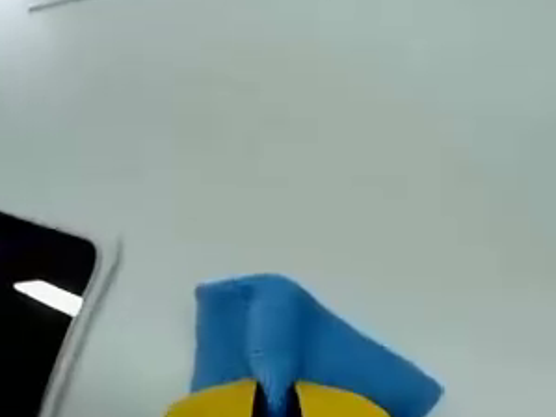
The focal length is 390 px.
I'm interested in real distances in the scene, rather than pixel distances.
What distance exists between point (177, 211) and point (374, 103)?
0.127 m

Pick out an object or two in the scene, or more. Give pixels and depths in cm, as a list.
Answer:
- cleaning cloth (300,345): 11.8 cm

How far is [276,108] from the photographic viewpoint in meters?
0.224

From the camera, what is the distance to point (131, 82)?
0.850ft

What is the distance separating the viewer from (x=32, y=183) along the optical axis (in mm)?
216

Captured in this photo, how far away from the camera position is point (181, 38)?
28.4 centimetres

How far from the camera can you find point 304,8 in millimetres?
290

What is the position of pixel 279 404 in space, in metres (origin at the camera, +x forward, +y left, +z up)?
(0.101, -0.001, -0.056)

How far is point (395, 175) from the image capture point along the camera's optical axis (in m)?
0.188

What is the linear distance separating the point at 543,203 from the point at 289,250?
0.134 metres

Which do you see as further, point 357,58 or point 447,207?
point 357,58

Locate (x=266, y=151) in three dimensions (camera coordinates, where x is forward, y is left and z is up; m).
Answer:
(0.206, 0.006, 0.030)

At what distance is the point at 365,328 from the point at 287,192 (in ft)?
0.247

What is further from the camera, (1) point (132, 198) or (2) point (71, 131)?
(2) point (71, 131)

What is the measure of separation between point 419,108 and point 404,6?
13.0cm

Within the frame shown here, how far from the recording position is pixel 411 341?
0.144 metres

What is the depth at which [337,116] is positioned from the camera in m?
0.215

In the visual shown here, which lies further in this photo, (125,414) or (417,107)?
(417,107)
